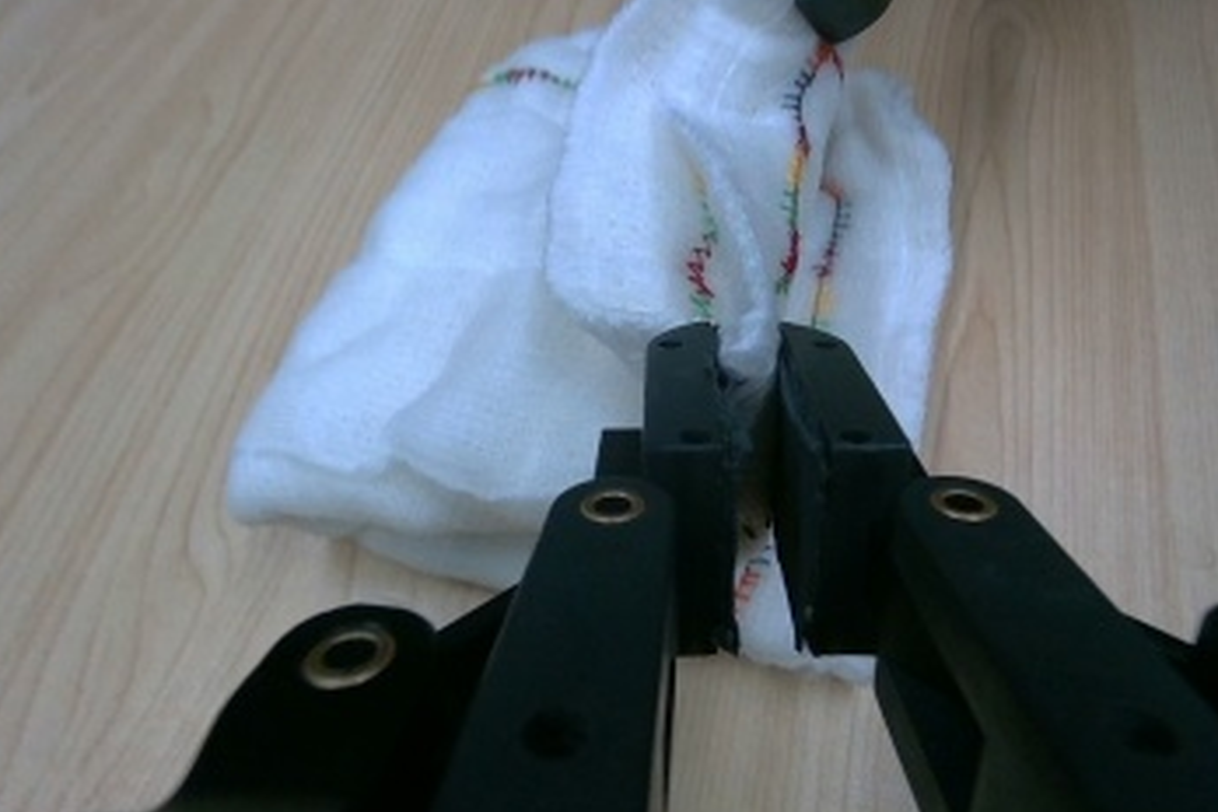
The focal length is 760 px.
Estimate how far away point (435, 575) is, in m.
0.157
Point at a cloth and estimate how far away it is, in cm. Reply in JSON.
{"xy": [677, 173], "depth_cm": 12.0}
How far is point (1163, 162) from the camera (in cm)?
19.6
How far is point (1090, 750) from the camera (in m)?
0.049
